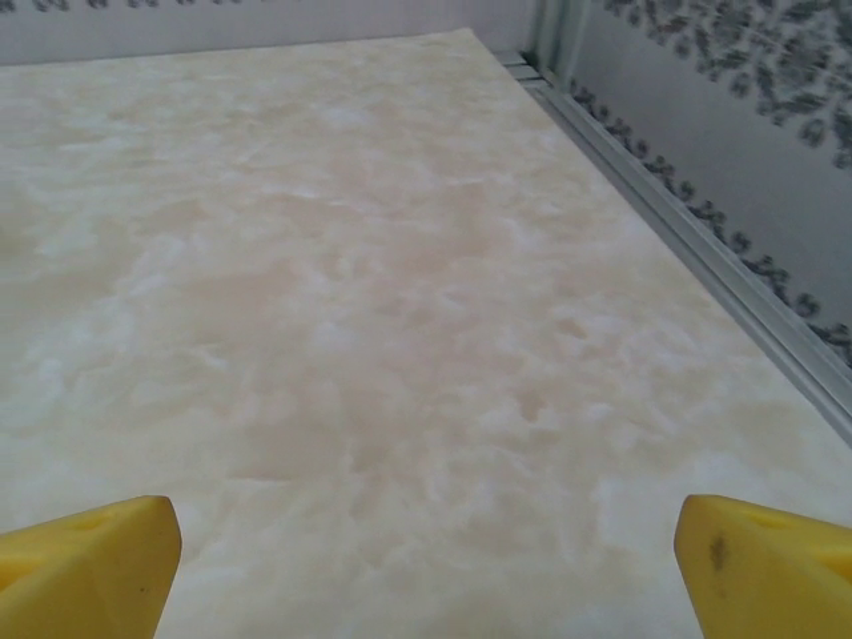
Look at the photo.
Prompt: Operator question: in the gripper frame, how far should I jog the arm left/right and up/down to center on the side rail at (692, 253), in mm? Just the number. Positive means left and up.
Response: [-156, -22]

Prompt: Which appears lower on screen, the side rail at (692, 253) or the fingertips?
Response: the fingertips

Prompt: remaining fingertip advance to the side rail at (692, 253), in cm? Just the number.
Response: 22.3

